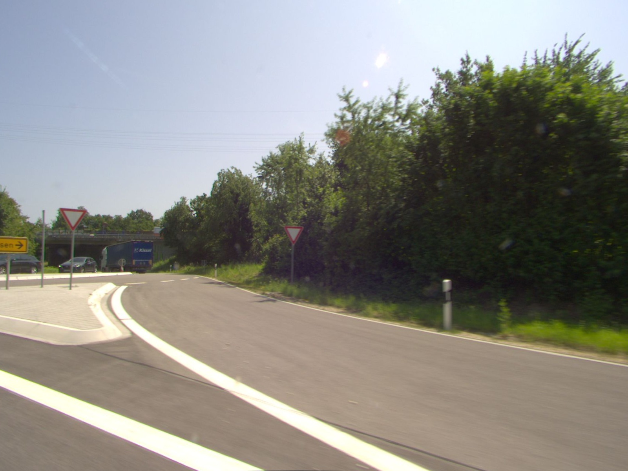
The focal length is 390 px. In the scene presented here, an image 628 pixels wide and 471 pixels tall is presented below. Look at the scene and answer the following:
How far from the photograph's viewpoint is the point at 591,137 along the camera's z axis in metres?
10.3

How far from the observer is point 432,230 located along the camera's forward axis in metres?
14.3

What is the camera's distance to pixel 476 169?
42.2 feet

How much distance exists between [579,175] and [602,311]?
3.29m

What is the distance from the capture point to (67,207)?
498 inches

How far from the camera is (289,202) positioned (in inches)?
1036

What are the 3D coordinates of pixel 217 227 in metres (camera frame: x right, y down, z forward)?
(-10.68, -0.80, 42.06)

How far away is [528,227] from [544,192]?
1.11m

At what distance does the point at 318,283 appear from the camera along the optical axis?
20.1m

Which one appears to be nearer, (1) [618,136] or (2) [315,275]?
(1) [618,136]

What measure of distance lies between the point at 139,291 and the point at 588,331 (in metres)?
13.8

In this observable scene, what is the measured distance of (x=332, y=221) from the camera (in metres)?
19.3

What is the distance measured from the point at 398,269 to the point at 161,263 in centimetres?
5999

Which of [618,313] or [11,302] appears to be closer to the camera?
[11,302]

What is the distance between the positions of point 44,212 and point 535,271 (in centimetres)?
1621

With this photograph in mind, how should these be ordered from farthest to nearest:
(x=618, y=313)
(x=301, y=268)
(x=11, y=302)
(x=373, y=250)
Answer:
(x=301, y=268)
(x=373, y=250)
(x=618, y=313)
(x=11, y=302)

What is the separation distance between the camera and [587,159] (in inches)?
418

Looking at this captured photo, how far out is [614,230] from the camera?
34.8 ft

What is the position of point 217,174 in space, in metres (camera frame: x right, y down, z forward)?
(-10.62, -6.48, 41.95)

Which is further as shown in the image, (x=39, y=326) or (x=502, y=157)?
(x=502, y=157)

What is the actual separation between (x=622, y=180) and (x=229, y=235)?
40.2m

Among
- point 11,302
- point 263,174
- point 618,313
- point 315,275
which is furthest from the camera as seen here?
point 263,174

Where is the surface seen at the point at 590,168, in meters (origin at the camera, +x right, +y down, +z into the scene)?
(7.58, -1.78, 11.01)
